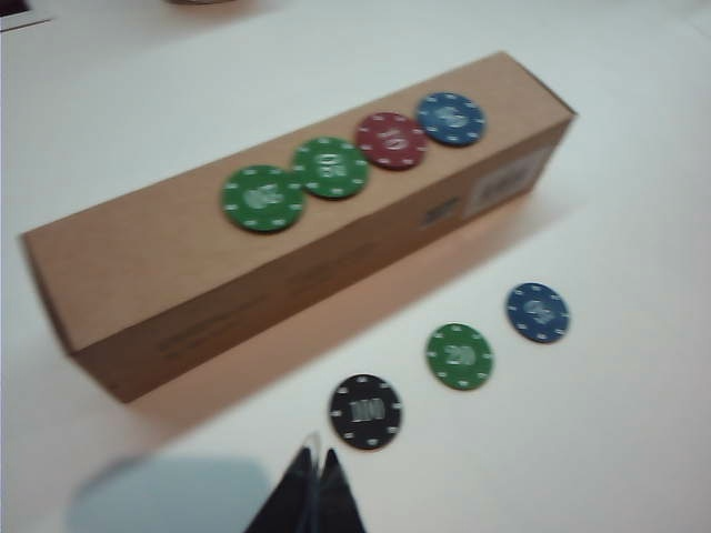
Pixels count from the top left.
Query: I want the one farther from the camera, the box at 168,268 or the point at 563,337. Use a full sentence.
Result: Comparing the box at 168,268 with the point at 563,337, the object at greater depth is the point at 563,337.
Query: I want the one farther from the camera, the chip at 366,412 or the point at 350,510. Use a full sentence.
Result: Comparing the chip at 366,412 with the point at 350,510, the object at greater depth is the chip at 366,412.
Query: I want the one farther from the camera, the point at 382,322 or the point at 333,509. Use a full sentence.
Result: Comparing the point at 382,322 with the point at 333,509, the object at greater depth is the point at 382,322.
